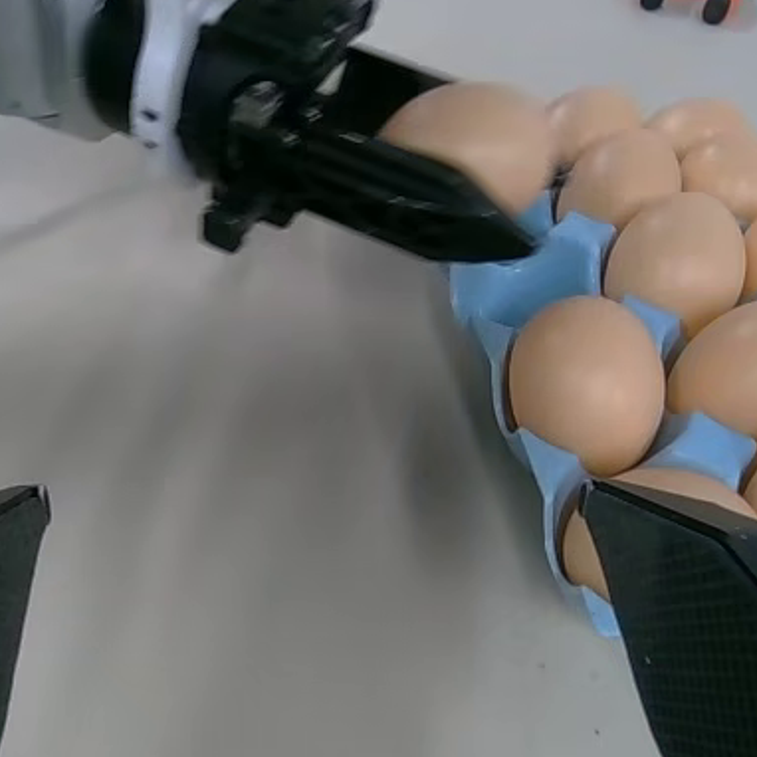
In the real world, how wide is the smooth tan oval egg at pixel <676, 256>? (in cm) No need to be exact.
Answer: 4
